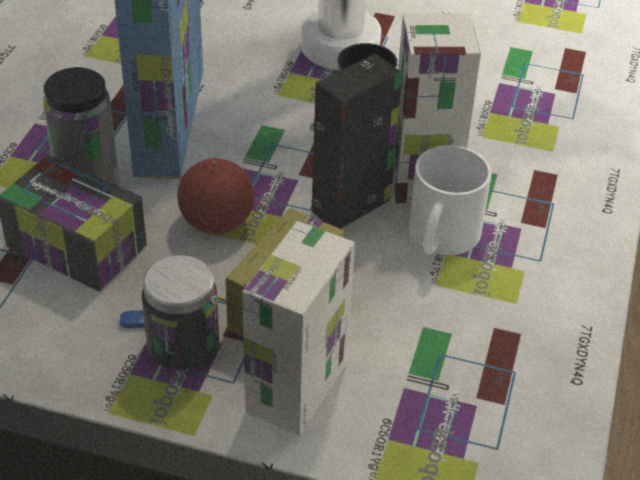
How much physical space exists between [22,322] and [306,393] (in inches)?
12.43

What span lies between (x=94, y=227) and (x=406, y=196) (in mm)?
353

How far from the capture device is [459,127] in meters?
1.272

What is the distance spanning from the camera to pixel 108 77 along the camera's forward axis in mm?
1498

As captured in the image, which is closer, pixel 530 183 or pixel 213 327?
pixel 213 327

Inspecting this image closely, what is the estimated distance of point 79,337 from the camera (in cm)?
118.9

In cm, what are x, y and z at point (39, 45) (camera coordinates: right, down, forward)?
(-36.2, -25.1, 154.3)

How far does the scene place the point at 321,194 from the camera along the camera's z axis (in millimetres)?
1296

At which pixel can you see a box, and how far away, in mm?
[433, 89], 1235 mm

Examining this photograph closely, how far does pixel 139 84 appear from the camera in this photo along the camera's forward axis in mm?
1272

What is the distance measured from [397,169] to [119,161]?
0.324 m

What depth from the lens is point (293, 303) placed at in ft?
3.290

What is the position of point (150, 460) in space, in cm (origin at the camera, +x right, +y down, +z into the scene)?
(-9.5, 12.4, 67.0)

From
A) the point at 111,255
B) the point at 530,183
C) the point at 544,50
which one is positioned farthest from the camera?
the point at 544,50

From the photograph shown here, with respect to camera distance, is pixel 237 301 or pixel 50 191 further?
pixel 50 191

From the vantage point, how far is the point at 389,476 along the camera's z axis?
1081 mm

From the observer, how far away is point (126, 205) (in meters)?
1.224

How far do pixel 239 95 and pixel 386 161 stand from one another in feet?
0.877
